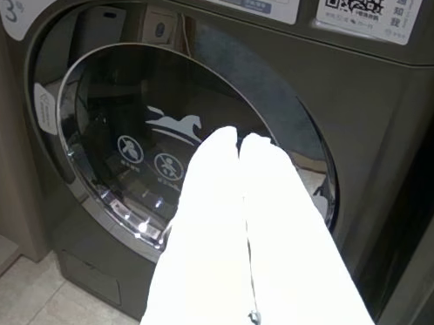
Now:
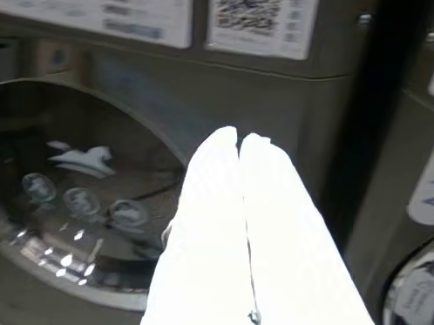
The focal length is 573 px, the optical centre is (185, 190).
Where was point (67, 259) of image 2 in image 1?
[143, 225]
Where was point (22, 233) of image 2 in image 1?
[105, 194]
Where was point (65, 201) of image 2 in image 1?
[153, 166]
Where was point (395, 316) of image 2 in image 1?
out of view
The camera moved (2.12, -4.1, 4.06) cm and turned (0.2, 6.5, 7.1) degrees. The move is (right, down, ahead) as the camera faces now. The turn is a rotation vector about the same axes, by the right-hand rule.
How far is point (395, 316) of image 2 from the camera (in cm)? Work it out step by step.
Same point in image 1: out of view, so can't triangulate
Depth: about 79.2 cm
